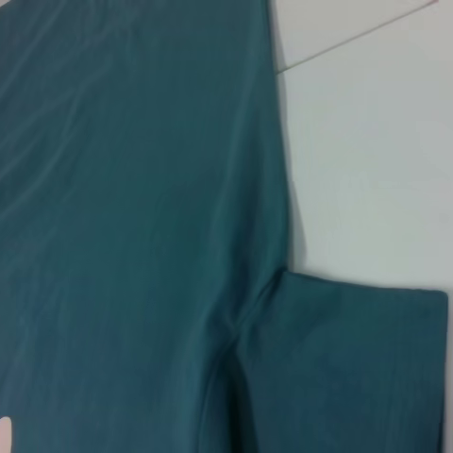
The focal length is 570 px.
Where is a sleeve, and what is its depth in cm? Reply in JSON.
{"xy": [352, 363], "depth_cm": 24.5}
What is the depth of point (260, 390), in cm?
25.7
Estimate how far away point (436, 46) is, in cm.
30.7
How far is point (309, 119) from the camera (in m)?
0.327
